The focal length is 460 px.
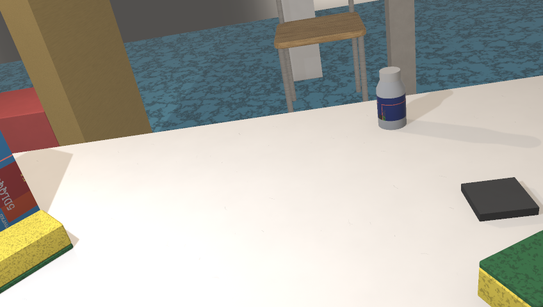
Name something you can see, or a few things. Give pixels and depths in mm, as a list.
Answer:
- bottle (391, 99): 674 mm
- tile (499, 199): 498 mm

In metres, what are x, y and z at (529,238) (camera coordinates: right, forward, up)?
(0.223, 0.399, -0.073)

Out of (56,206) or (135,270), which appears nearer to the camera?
(135,270)

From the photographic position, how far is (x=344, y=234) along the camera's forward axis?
50.7cm

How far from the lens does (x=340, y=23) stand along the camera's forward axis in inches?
90.98

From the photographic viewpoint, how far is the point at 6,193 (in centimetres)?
59.5

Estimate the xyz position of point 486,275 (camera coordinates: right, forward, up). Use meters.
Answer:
(0.177, 0.382, -0.101)

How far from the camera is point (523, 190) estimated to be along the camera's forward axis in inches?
19.90

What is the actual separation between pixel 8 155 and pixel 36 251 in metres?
0.14

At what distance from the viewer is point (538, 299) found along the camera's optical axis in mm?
343

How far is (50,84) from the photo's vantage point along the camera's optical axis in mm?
1579

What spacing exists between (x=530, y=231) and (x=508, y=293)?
126 millimetres

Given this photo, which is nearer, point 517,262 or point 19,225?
point 517,262

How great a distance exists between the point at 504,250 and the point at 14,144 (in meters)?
1.95

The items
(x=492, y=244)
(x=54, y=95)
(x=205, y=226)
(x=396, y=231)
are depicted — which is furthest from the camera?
(x=54, y=95)

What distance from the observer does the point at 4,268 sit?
515mm

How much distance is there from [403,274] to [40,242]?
1.335 ft

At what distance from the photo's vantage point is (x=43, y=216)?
57.5 centimetres
